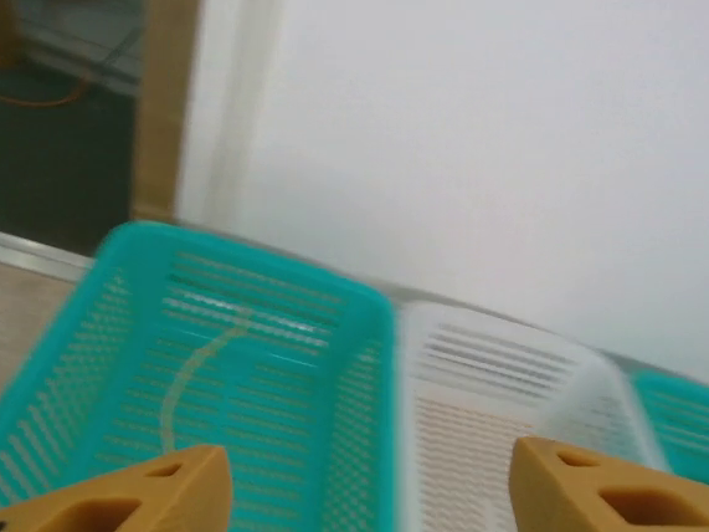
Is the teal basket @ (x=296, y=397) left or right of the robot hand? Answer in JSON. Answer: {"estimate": "left"}
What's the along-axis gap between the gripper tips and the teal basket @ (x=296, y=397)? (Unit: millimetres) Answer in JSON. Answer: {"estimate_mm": 315}
